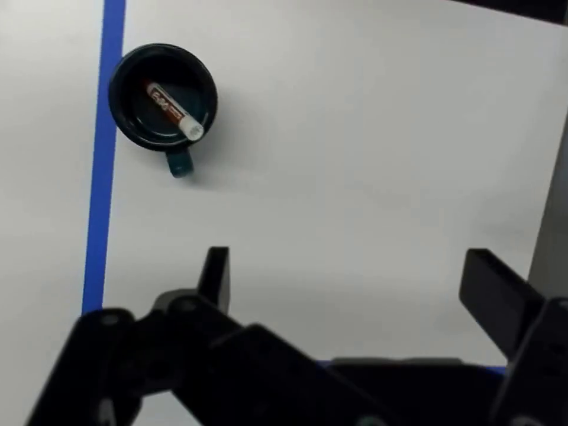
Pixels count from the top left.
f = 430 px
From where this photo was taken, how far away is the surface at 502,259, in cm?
66.0 centimeters
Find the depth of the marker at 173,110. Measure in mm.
430 millimeters
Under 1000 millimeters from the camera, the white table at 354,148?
yes
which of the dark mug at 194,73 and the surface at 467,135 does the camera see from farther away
the surface at 467,135
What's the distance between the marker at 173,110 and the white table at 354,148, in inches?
9.7 inches
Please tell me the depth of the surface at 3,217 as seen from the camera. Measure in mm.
493 millimeters
